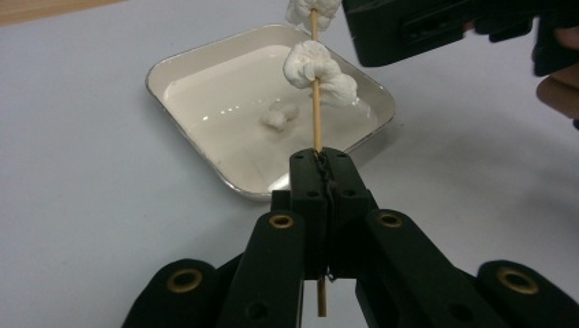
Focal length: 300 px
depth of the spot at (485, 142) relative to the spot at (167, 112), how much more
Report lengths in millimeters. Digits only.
42
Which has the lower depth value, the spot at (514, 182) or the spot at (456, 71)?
spot at (514, 182)
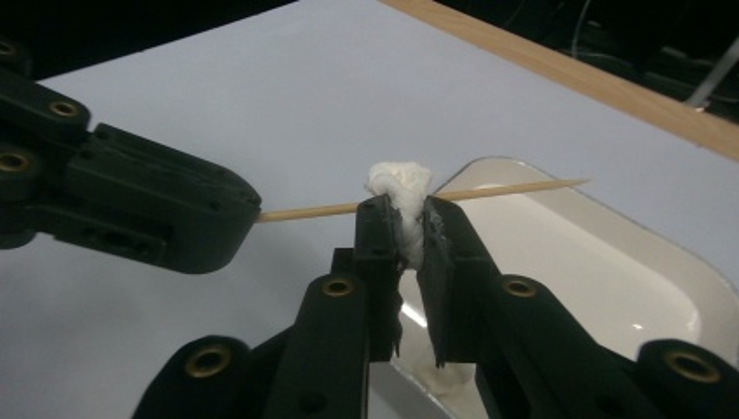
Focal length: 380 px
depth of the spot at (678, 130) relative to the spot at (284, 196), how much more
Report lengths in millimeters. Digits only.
96
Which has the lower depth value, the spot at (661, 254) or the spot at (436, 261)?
spot at (436, 261)
